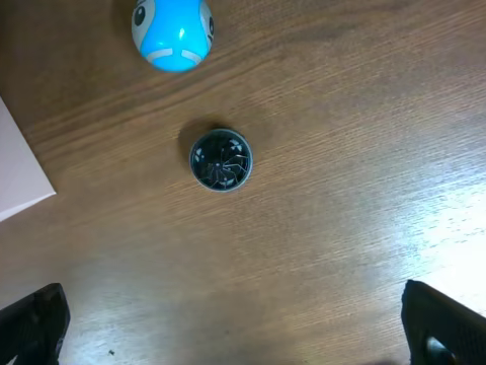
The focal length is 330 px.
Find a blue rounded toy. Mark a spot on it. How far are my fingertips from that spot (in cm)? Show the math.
Where the fingertips would meet: at (225, 302), depth ~ 9.5 cm
Blue rounded toy: at (171, 21), depth ~ 21.9 cm
Ahead = object depth - fingertip depth = 21.9 - 9.5 = 12.4 cm
Right of the fingertips ~ -3.6 cm
Down from the fingertips ~ -14.2 cm
Straight-line distance = sqrt(ahead**2 + right**2 + down**2) = sqrt(12.4**2 + (-3.6)**2 + (-14.2)**2) = 19.2 cm
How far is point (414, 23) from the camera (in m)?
0.252
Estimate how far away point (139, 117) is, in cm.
29.6
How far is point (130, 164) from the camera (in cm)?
30.7
